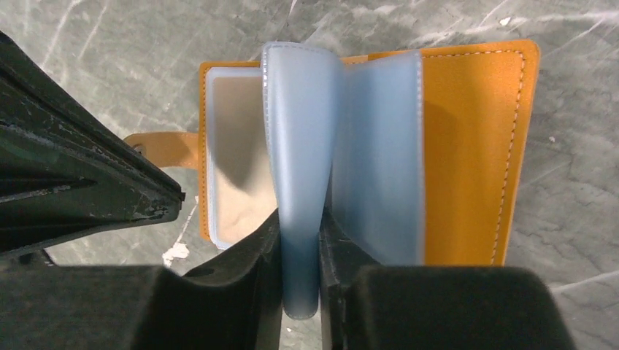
Operator: What's the distance from my viewpoint to point x=488, y=216?
Robot: Roughly 120 mm.
Operator: Which is closer to the camera if you compare point x=579, y=286 and point x=258, y=221?
Robot: Point x=579, y=286.
Operator: depth from camera for point x=236, y=156
Robot: Roughly 158 mm.
Operator: What's the distance from my viewpoint to point x=360, y=262?
Robot: Roughly 81 mm.
